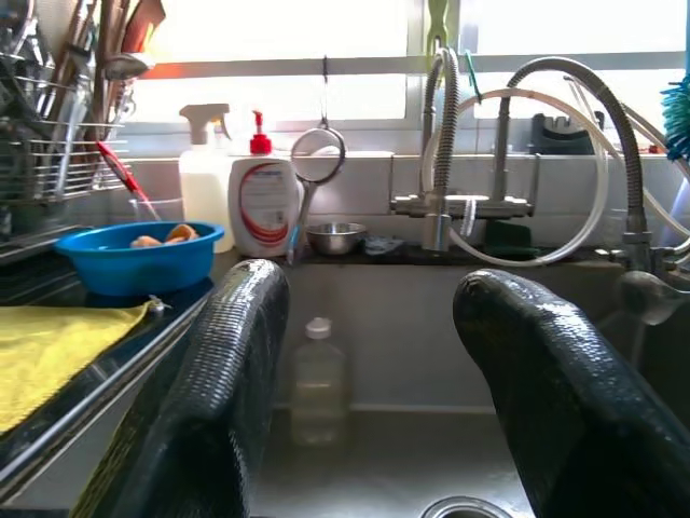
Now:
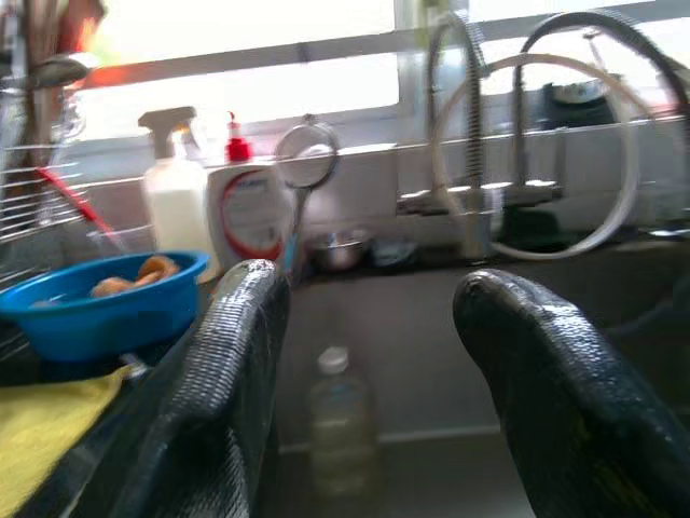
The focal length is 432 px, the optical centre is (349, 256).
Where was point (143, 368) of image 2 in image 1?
[164, 305]
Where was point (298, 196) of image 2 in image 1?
[306, 189]
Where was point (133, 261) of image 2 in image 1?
[164, 226]
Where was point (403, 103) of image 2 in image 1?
[407, 118]
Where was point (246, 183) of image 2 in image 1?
[263, 173]
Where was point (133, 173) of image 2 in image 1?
[171, 154]
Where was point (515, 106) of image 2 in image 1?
[499, 132]
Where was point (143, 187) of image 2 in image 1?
[178, 166]
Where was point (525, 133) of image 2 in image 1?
[507, 155]
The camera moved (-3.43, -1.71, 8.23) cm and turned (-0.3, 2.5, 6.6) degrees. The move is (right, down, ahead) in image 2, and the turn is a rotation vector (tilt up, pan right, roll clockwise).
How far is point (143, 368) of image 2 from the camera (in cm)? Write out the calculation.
In image 1: (164, 305)
Lens distortion: small
With the camera's turn undone = (164, 305) rotated by (0.3, -2.5, -6.6) degrees = (148, 326)
Shift in y = 326 - 368 = -42 px
Pixels from centre = 326 - 256 = 70 px
Depth = (focal length * move down - pixels from centre * move ahead) / shift = (432 * (-1.71) - 70 * 8.23) / (-42) = (-738.72 - 576.1) / (-42) = -1314.82 / (-42) = 31.3 cm
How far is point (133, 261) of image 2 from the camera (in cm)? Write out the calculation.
In image 1: (164, 226)
Lens distortion: small
With the camera's turn undone = (164, 226) rotated by (0.3, -2.5, -6.6) degrees = (139, 246)
Shift in y = 246 - 261 = -15 px
Pixels from centre = 246 - 256 = -10 px
Depth = (focal length * move down - pixels from centre * move ahead) / shift = (432 * (-1.71) - (-10) * 8.23) / (-15) = (-738.72 - (-82.3)) / (-15) = -656.42 / (-15) = 43.8 cm
